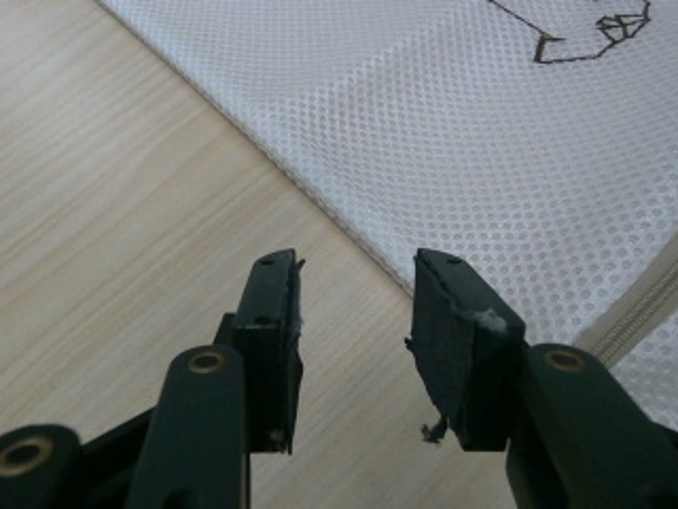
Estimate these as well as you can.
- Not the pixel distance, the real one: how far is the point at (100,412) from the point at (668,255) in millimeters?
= 192
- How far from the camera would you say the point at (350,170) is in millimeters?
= 180
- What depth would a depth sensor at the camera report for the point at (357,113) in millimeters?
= 193
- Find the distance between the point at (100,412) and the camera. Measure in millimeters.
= 146
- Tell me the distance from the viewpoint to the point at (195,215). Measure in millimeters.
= 177
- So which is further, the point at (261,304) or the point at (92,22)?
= point at (92,22)
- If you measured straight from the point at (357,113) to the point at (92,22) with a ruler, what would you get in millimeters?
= 154
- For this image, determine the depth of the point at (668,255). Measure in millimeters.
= 154
